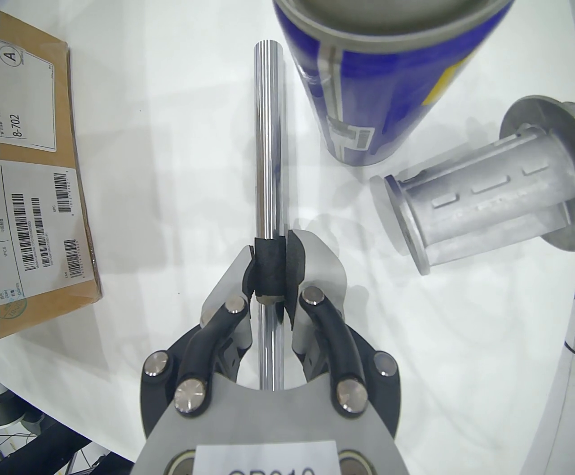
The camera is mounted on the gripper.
> For this image, determine the depth of pixel (375,361). Use cm.
About 7.4 cm
> Is pixel (242,337) or is pixel (186,23) the farther one from the camera?
Pixel (186,23)
> Judging by depth only, is pixel (168,78) nearer to the viewer than pixel (165,365)? (Y/N)
N
> distance camera pixel (178,90)
Use cm.
About 14.5 cm
> So how far away from us is pixel (376,409) in this picture? Use cm.
About 6.4 cm
> How much is the distance from pixel (168,78) to pixel (375,361)? Use cm.
About 20.4 cm
